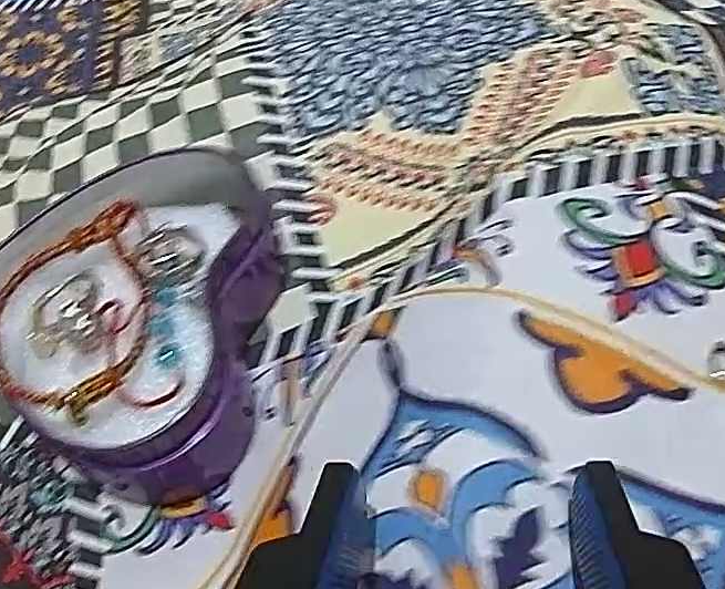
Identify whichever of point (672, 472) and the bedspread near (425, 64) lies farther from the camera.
bedspread near (425, 64)

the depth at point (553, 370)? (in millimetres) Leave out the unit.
144

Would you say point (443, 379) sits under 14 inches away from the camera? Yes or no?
yes

